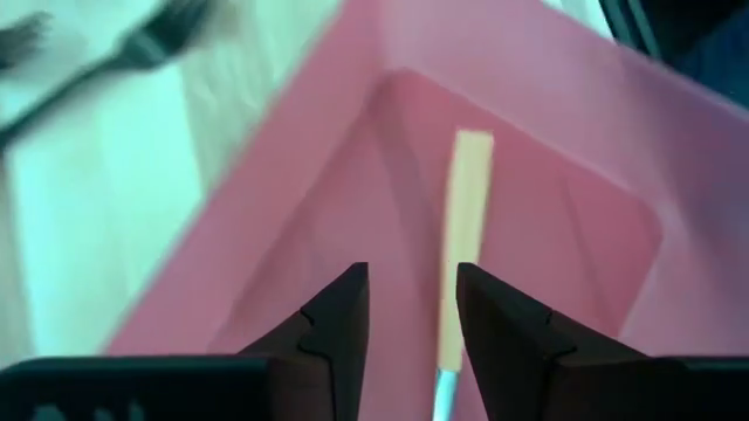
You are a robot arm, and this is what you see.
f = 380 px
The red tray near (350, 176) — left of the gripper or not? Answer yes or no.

Yes

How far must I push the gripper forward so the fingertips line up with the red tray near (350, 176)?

That'd be 9.1cm.

